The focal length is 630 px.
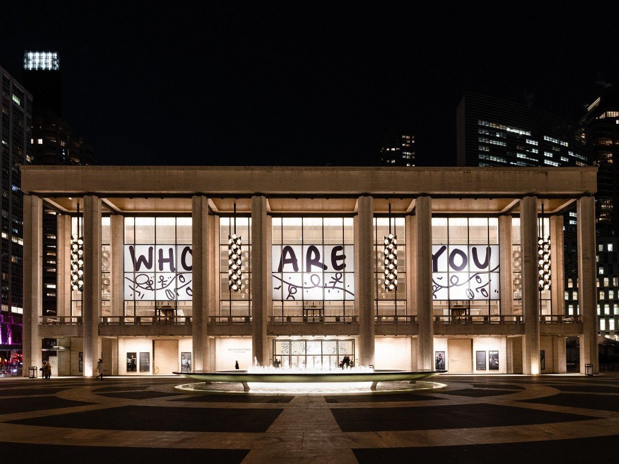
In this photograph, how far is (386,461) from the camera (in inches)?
554

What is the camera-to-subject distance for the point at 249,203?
5856cm

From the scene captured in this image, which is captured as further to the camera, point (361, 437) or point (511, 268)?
point (511, 268)

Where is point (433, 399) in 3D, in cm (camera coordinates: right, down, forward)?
(569, 765, 2888)

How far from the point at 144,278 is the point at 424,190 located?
27334 mm

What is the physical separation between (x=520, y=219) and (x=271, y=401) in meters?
34.9

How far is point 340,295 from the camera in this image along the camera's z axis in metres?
60.7

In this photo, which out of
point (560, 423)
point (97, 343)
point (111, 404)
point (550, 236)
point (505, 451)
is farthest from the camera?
point (550, 236)

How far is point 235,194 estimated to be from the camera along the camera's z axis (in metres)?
55.0

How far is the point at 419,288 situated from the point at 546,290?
1598cm

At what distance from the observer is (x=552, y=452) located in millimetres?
15109

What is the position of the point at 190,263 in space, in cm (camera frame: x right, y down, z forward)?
(-1134, 301, 5991)

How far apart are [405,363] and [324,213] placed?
16.1 m

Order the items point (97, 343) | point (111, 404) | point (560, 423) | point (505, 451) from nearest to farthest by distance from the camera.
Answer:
point (505, 451) < point (560, 423) < point (111, 404) < point (97, 343)

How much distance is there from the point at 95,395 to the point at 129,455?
62.9 feet

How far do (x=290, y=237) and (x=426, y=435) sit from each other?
1757 inches

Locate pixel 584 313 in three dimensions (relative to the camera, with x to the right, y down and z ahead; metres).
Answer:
(23.62, 6.97, 54.09)

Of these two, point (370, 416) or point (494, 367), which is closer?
point (370, 416)

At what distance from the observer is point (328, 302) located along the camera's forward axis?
6091 cm

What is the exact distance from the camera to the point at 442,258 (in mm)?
61156

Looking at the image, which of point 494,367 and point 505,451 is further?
point 494,367

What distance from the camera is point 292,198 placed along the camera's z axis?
183ft

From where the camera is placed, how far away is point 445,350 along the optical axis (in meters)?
58.1
